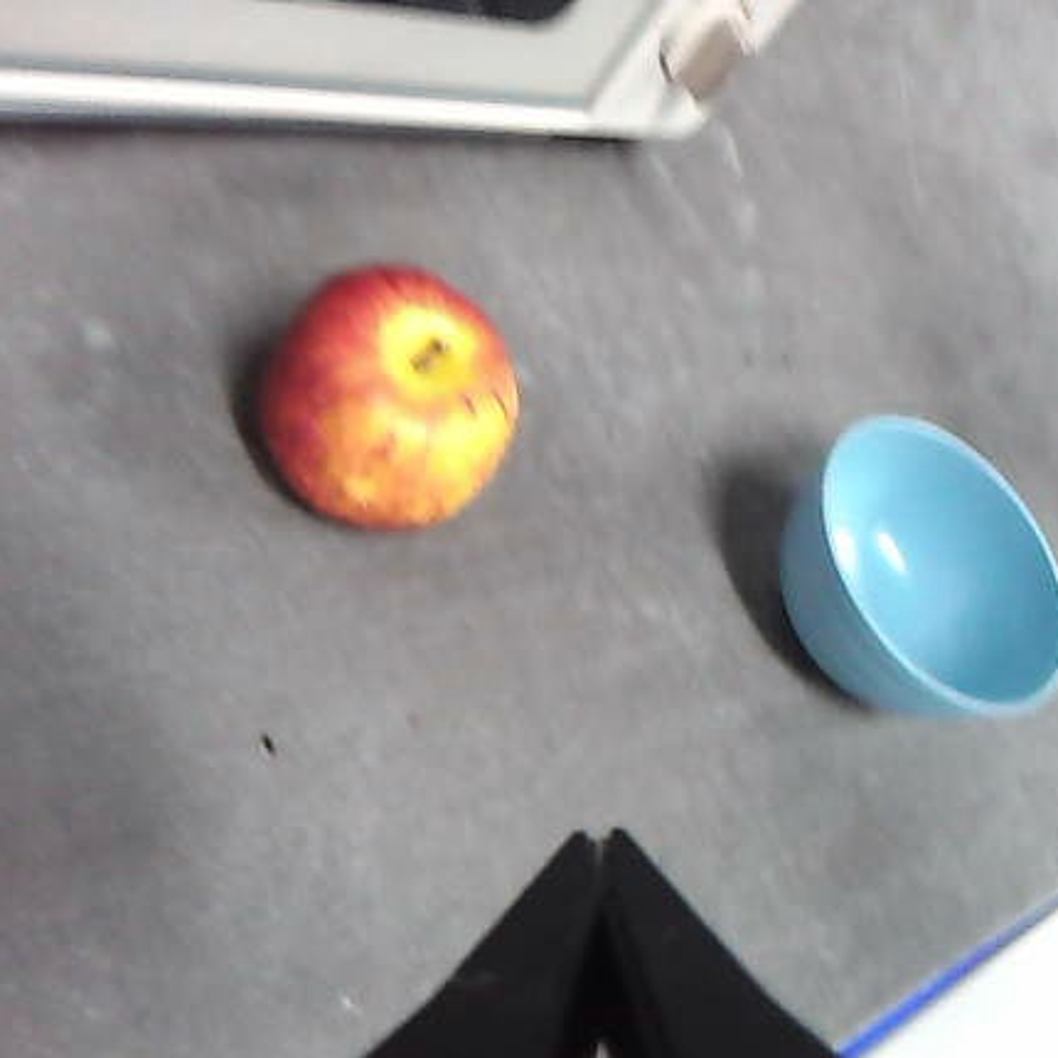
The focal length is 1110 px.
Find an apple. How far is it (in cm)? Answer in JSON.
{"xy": [389, 392], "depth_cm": 30.7}
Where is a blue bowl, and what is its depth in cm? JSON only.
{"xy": [918, 576], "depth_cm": 47.8}
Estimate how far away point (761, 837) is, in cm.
38.7
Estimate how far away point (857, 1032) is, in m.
0.37
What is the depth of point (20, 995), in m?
0.26
